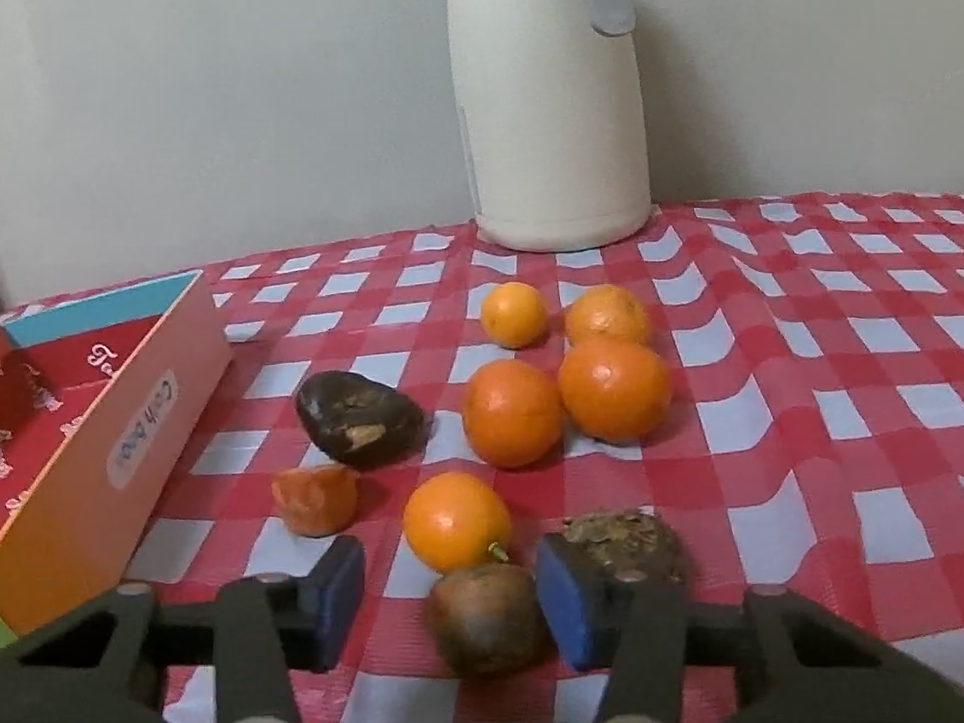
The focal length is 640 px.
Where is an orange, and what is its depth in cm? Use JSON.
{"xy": [456, 523], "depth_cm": 18.3}
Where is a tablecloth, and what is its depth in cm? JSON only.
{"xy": [934, 420], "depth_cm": 20.3}
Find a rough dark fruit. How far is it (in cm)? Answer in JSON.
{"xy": [623, 540], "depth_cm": 16.3}
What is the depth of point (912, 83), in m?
0.40
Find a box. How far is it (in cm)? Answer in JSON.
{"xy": [64, 471], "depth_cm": 19.0}
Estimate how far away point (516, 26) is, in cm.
33.6
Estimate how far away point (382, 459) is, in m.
0.25
